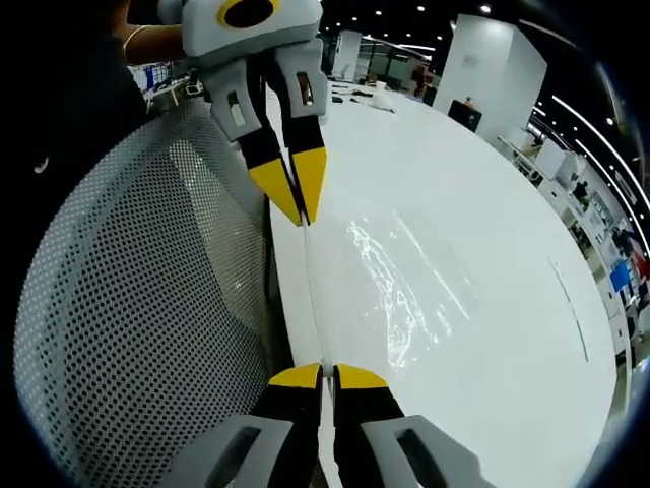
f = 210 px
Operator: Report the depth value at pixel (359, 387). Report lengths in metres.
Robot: 0.079
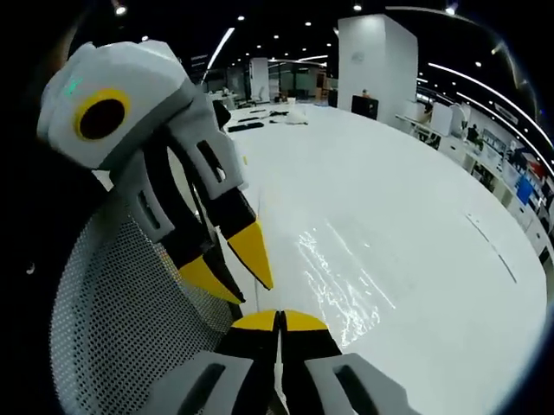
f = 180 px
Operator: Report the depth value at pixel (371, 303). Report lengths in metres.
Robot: 0.188
